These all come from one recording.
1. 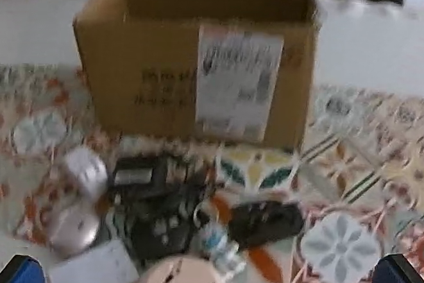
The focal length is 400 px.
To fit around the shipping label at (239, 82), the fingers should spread 7.7 centimeters.
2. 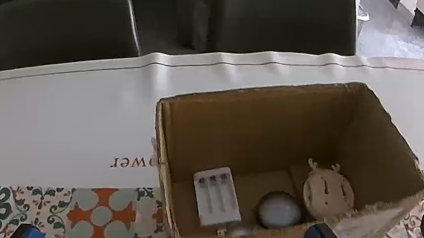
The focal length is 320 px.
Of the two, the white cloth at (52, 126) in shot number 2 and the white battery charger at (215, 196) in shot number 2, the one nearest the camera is the white battery charger.
